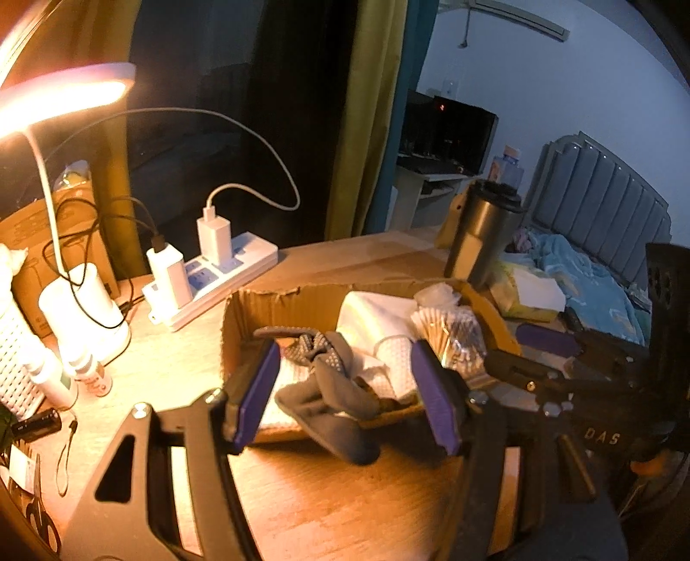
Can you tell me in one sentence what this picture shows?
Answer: A dark gripper with purple-blue fingertips reaches toward a cardboard box of soft items on a lamp-lit wooden desk, with a bedroom behind it.
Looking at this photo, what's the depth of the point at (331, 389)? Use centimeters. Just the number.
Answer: 16.0
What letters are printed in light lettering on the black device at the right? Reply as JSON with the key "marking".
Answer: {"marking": "DAS"}
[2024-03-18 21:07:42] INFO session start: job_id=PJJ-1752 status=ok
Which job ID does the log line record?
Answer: PJJ-1752
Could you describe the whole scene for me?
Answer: A wooden desk lit by a warm lamp holds an open cardboard box with grey and white fabric items and a bundle of cotton swabs, along with a white power strip, small bottles and a metallic tumbler. Dark gripper arms with purple-blue tips reach in from the bottom. Behind the desk are yellow and teal curtains, a screen and a bed with a padded headboard.
